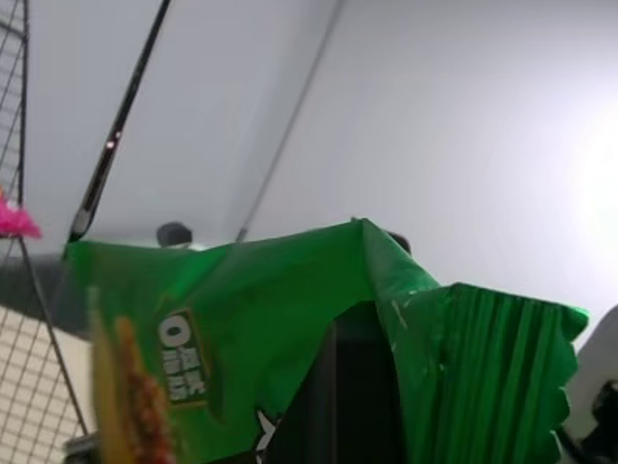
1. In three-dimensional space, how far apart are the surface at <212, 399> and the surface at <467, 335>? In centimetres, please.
About 7.6cm.
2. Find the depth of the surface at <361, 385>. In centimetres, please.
The camera is 6.8cm from the surface at <361, 385>.
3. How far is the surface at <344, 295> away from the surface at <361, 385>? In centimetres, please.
Estimated: 3.8cm.
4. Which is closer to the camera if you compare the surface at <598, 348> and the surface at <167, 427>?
The surface at <167, 427>, it seems.
